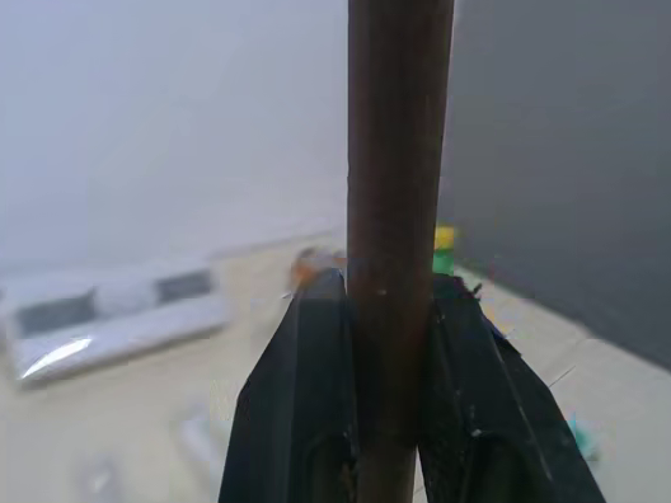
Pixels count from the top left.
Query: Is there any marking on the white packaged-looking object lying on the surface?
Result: Yes, it has two dark grey rectangular patches on it.
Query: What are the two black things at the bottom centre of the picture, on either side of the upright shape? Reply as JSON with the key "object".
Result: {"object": "gripper fingers"}
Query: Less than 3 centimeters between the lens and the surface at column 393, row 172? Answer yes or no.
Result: no
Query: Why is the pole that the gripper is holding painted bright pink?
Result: It isn't pink; it's dark brown.
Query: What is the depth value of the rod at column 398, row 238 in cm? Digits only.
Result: 7.0
